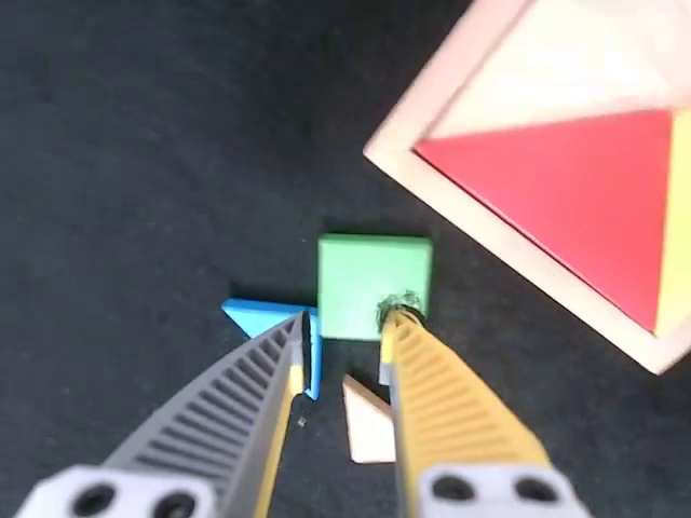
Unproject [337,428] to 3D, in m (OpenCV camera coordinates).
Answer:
(0.001, 0.065, 0.181)

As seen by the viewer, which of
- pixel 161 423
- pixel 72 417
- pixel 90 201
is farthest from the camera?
pixel 72 417

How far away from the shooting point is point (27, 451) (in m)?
0.201

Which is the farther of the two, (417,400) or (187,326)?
(187,326)

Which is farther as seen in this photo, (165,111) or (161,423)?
(165,111)

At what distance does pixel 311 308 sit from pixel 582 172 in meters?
0.091

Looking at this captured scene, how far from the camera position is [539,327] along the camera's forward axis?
0.159 meters

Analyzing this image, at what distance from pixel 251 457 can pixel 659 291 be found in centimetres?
13.2

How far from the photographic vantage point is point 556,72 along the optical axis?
13.2 centimetres

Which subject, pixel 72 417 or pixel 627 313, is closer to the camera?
pixel 627 313

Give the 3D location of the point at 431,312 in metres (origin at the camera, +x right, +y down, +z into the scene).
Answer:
(0.032, 0.020, 0.162)

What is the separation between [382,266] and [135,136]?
0.279ft

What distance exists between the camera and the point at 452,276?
15.6cm

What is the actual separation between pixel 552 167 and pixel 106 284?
0.482 ft

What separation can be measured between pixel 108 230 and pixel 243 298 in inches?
1.93

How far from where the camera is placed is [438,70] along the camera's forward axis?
132 mm

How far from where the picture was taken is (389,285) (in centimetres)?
15.2

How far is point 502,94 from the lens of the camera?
0.135 m

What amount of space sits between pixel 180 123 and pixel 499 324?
118mm

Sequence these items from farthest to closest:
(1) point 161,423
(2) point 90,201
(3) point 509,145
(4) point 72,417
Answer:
(4) point 72,417, (2) point 90,201, (3) point 509,145, (1) point 161,423

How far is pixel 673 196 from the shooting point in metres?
0.139

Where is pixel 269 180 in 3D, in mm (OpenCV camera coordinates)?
(-20, -22, 151)

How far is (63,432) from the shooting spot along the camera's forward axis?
195mm
